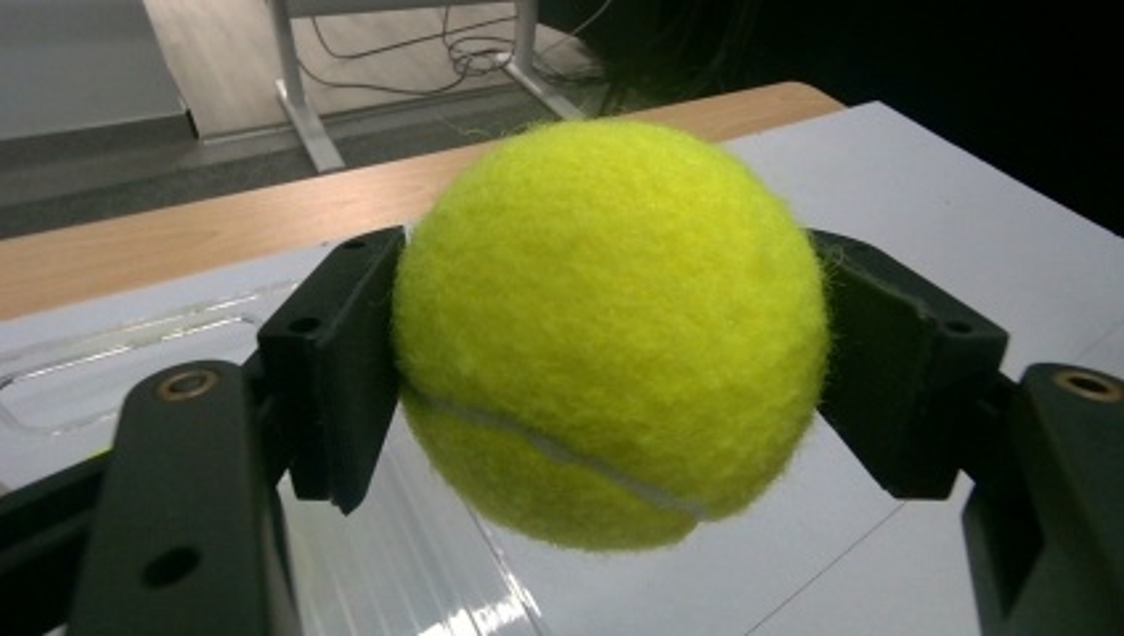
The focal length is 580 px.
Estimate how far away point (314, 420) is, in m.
0.078
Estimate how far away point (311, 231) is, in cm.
39.8
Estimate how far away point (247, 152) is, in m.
1.586
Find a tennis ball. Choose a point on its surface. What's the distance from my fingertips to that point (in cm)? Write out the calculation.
Where the fingertips would meet: pixel (587, 293), depth ≈ 10.8 cm
Tennis ball: pixel (611, 329), depth ≈ 7.6 cm
Forward = object depth - fingertip depth = 7.6 - 10.8 = -3.2 cm
Right of the fingertips ≈ 0.2 cm
Down from the fingertips ≈ 0.6 cm
Straight-line distance = √(forward² + right² + down²) = √((-3.2)² + 0.2² + 0.6²) = 3.3 cm
